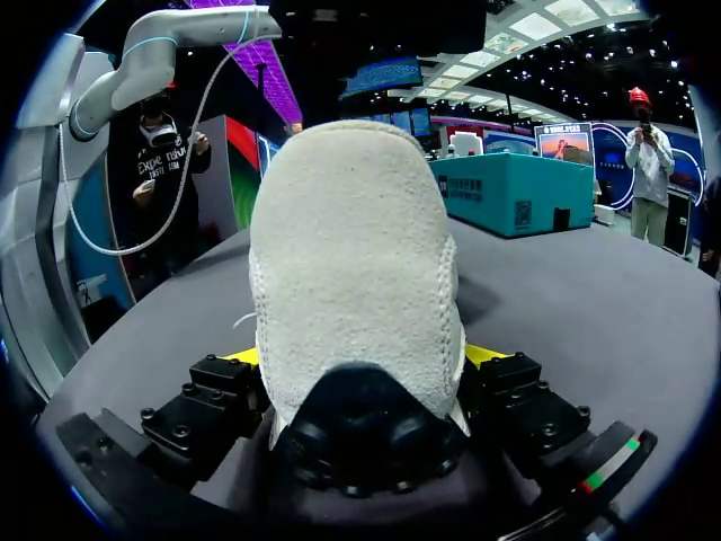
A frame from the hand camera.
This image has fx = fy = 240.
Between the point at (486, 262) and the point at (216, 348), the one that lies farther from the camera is the point at (486, 262).
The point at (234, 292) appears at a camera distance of 262 mm.
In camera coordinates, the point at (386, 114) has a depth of 6376 mm.
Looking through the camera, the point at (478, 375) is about 76 mm away.
